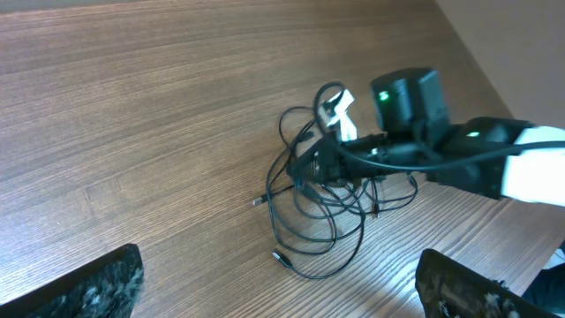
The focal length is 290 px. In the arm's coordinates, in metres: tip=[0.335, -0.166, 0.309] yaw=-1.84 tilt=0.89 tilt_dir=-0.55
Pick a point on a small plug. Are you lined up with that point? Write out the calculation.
Small plug: pixel (281, 257)
Spot straight below the gripper: (203, 270)
Offset right in the image ≈ 0.110 m
Offset up in the image ≈ 0.020 m
Image right, in the arm's axes = (cos(yaw), sin(yaw)) = (cos(-1.84), sin(-1.84)) = (-0.266, -0.964)
Image up, in the arm's axes = (-sin(yaw), cos(yaw)) = (0.964, -0.266)
Move = offset right · image right + offset up · image up = 0.110 · (-0.266, -0.964) + 0.020 · (0.964, -0.266) = (-0.010, -0.111) m
New position = tip + move = (0.335, -0.166) + (-0.010, -0.111) = (0.325, -0.277) m
Length of the move = √((-0.010)² + (-0.111)²) = 0.111 m
Lined up (within 0.02 m)? 0.111 ≥ 0.02, so no
